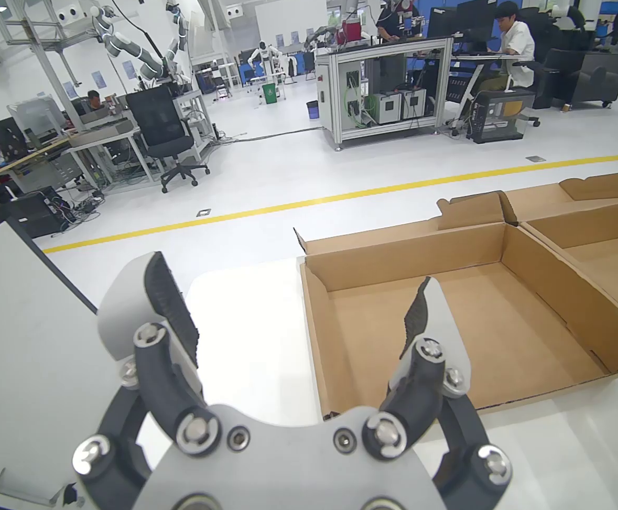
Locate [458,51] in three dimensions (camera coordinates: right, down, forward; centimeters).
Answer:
(168.5, -228.8, 281.6)

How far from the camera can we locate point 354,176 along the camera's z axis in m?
2.498

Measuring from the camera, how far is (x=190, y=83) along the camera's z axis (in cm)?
384.3

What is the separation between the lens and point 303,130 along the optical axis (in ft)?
12.716

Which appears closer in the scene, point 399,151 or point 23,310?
point 23,310

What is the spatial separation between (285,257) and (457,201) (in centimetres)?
127.2

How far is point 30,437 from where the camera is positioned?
323 millimetres

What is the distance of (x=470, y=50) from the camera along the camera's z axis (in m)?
2.811

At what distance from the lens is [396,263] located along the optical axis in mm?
399

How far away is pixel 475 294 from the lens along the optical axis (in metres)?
0.365

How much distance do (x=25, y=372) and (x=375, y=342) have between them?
55.9 cm

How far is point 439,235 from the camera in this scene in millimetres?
386

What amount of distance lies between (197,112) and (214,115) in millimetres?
1742

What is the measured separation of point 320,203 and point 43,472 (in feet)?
6.898

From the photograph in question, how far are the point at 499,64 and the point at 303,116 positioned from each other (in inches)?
110.01

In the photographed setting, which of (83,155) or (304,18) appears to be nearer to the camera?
(83,155)

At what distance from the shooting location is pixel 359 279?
0.403 metres

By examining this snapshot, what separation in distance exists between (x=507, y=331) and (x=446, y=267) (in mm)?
123

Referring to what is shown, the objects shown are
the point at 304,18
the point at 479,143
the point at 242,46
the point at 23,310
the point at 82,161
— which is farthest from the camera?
the point at 242,46

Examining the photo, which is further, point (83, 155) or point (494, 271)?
point (83, 155)

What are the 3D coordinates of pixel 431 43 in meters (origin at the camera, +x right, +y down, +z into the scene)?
(1.260, -2.166, 2.578)

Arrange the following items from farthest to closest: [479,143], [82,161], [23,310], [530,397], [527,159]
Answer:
[82,161] > [479,143] > [527,159] > [23,310] > [530,397]

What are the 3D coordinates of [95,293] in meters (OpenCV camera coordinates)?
(-1.576, 0.279, 1.688)
